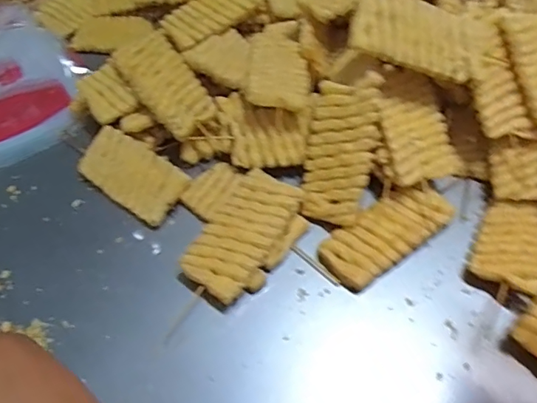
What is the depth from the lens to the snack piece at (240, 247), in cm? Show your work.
Opposite edges: (294, 186), (211, 297)
Actual size parallel to the image plane ≈ 15.9 cm
Size in the image = √((294 - 211)² + (297 - 186)²) = 139 px
Focal length ≈ 490 px
Distance from the camera = focal length · actual size / size in the image = 490 · 15.9 / 139 = 56.1 cm
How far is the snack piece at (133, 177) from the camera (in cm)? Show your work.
Opposite edges: (89, 144), (174, 206)
Actual size parallel to the image plane ≈ 13.4 cm
Size in the image = √((174 - 89)² + (206 - 144)²) = 105 px
Distance from the camera = focal length · actual size / size in the image = 490 · 13.4 / 105 = 62.5 cm
